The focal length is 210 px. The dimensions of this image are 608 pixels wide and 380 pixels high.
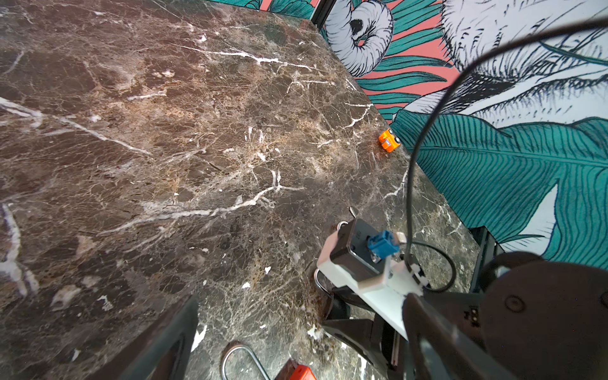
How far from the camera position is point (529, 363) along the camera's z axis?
0.300 ft

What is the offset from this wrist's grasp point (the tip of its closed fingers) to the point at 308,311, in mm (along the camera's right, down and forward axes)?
(14, 85, 148)

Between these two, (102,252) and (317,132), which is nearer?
(102,252)

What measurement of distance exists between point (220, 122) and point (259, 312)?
230mm

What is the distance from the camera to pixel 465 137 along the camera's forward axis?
51.9cm

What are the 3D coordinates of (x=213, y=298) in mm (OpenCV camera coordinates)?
(-80, 103, 204)

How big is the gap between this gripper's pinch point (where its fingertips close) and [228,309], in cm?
14.4

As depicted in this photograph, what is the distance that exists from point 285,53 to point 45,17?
35.5 cm

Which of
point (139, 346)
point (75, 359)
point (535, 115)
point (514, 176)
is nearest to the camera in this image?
point (139, 346)

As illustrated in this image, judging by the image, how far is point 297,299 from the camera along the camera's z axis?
24.2 cm

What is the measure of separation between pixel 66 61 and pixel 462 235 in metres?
0.717

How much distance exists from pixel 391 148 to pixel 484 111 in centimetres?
23.1

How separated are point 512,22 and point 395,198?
388mm

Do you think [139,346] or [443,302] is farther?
[443,302]

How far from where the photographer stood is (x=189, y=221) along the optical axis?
22.4 cm

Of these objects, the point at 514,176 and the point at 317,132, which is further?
the point at 514,176

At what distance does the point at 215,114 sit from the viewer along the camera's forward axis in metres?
0.302

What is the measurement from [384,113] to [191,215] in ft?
1.945

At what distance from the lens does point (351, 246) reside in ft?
0.521

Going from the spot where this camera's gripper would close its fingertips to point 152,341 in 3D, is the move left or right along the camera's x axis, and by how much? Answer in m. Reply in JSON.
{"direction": "left", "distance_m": 0.046}

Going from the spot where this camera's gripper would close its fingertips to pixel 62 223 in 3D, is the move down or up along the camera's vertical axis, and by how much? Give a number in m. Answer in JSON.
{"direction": "up", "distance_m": 0.020}

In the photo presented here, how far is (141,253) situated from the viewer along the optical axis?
0.193 metres

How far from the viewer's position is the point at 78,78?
0.765 ft

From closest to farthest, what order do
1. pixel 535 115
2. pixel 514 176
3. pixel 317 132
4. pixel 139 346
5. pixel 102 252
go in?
pixel 139 346, pixel 102 252, pixel 317 132, pixel 535 115, pixel 514 176

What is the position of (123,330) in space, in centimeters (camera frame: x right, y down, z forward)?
(-13.6, 10.8, 16.7)

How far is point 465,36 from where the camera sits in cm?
46.2

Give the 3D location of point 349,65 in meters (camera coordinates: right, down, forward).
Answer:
(0.159, -0.340, 0.658)
